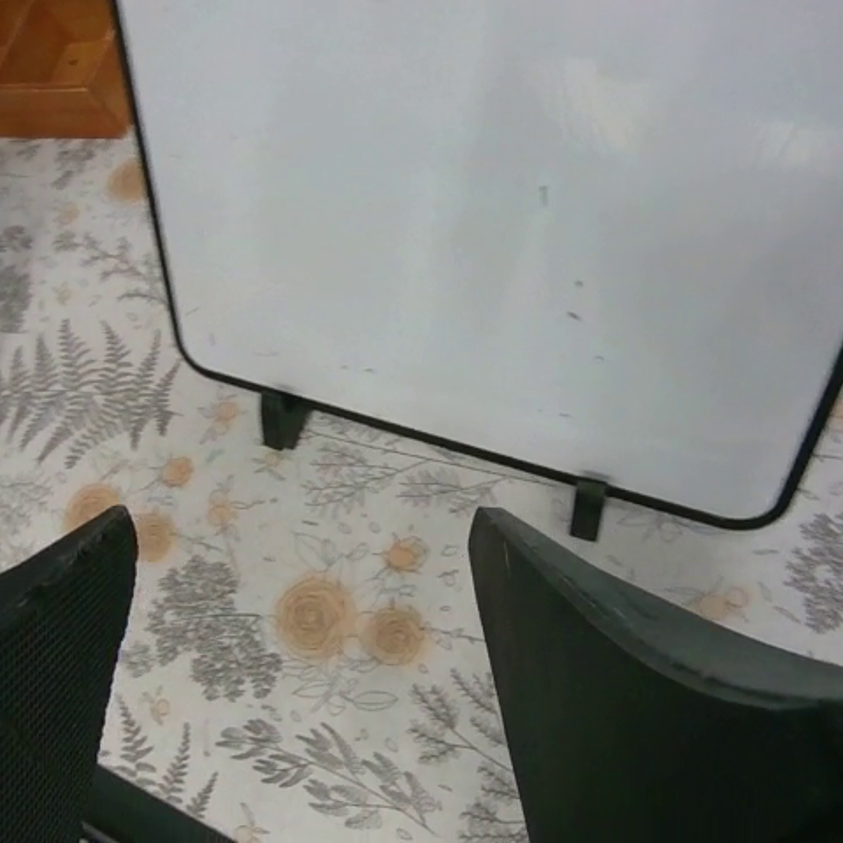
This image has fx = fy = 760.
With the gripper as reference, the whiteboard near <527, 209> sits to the right.
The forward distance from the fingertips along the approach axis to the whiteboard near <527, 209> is 158 mm.
